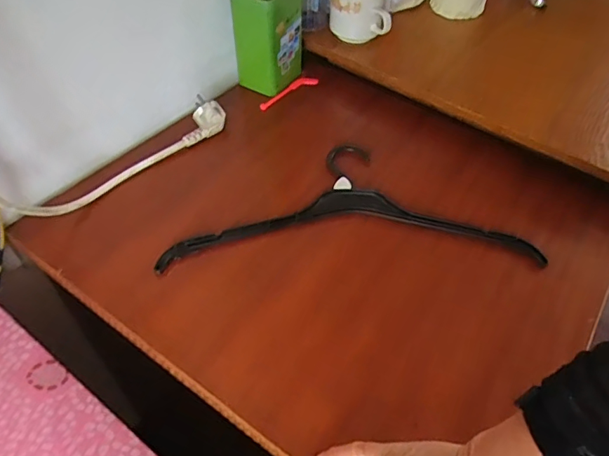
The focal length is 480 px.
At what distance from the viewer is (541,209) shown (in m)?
0.577

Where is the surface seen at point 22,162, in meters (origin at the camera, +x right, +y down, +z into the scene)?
(-0.285, -0.068, 0.513)

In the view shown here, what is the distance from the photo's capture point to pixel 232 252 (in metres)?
0.518

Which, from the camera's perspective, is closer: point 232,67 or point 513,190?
point 513,190

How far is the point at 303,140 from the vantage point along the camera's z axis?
2.219ft

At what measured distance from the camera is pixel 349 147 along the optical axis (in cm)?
60.6

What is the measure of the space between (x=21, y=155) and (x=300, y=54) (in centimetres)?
38.2

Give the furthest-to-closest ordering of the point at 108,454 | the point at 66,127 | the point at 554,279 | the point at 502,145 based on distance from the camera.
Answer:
the point at 502,145 > the point at 66,127 > the point at 554,279 > the point at 108,454

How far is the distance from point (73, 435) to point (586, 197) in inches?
24.58

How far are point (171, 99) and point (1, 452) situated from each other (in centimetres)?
43.2

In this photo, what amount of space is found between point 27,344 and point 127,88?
1.037 ft

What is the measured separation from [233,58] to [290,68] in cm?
8.1

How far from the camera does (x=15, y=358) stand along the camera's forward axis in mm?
471

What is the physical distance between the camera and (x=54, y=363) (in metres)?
0.473

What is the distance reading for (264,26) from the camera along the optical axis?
608mm

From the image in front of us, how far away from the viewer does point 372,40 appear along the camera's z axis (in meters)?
0.668

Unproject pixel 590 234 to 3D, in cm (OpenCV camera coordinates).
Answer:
(34.1, 0.7, 54.1)

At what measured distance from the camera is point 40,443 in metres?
0.424

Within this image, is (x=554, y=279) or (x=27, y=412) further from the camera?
(x=554, y=279)

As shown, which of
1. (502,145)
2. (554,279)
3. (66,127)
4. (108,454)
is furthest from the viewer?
(502,145)

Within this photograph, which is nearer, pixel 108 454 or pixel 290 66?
pixel 108 454

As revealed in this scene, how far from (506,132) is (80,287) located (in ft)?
1.680

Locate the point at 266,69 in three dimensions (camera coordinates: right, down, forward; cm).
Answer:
(-5.0, -21.8, 65.8)
